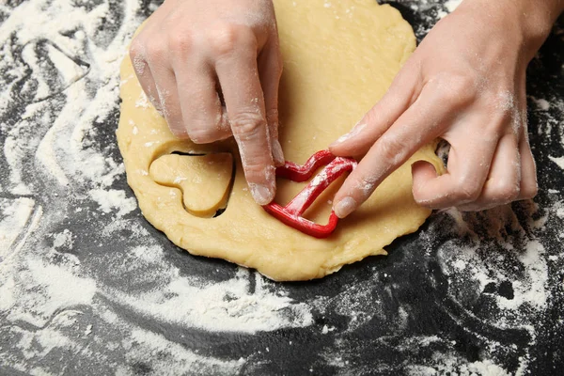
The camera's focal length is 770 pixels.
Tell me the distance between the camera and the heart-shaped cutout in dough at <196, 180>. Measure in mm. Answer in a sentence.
Looking through the camera, the heart-shaped cutout in dough at <196, 180> is about 426 millimetres away.
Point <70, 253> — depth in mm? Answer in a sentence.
From where the picture was taken, point <70, 253> is about 424 millimetres away.
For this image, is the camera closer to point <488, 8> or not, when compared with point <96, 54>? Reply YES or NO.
YES
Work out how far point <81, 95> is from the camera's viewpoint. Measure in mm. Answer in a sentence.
The estimated depth of point <81, 95> from the camera is 473 millimetres.
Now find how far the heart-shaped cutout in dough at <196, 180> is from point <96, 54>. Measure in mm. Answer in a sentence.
The vector from point <96, 54> to the heart-shaped cutout in dough at <196, 180> has a length of 124 millimetres.
